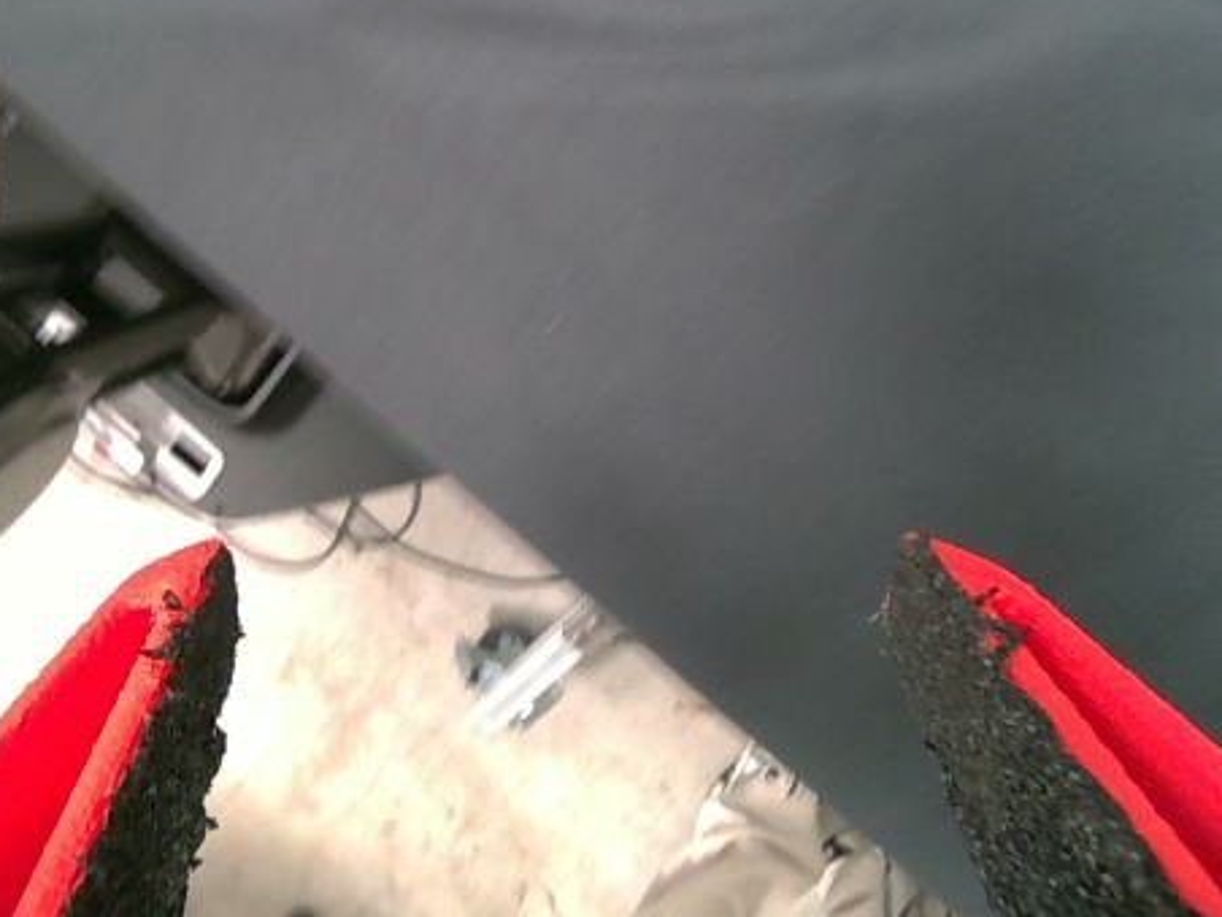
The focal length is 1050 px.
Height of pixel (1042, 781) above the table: 94 mm
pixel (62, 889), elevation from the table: 126 mm
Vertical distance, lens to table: 159 mm
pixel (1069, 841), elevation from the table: 98 mm
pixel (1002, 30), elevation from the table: 0 mm
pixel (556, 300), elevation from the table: 0 mm
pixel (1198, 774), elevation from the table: 96 mm
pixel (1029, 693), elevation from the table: 89 mm
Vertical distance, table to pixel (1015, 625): 84 mm
